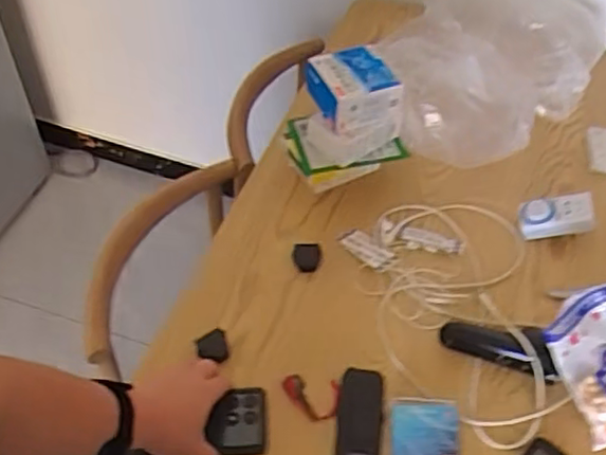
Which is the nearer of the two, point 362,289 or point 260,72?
point 362,289

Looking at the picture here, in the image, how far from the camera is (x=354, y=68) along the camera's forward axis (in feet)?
2.939

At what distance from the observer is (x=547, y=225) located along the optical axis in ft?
2.944

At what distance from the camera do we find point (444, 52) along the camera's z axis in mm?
978

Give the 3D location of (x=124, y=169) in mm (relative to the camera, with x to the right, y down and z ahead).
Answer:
(-482, -157, 1924)

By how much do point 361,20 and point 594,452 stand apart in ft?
2.764

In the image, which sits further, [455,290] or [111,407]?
[455,290]

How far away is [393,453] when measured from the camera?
729 mm

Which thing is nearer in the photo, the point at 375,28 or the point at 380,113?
the point at 380,113

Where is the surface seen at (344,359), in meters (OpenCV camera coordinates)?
(0.049, 0.153, 0.804)

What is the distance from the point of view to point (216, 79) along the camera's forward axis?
143.8 cm

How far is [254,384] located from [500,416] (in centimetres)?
27.9

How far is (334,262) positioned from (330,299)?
56mm

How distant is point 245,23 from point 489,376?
2.465 ft

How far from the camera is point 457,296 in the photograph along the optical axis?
0.857m

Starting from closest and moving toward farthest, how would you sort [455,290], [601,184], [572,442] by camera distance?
[572,442], [455,290], [601,184]

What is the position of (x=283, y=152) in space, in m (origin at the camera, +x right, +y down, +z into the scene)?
(-0.025, -0.103, 0.964)

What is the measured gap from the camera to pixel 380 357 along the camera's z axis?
0.807 metres

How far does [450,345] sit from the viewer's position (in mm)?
804

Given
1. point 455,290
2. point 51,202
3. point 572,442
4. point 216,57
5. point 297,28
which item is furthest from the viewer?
point 51,202

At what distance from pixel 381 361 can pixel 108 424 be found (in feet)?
1.111

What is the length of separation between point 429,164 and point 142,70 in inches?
30.19

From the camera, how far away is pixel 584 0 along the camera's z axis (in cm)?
114.3
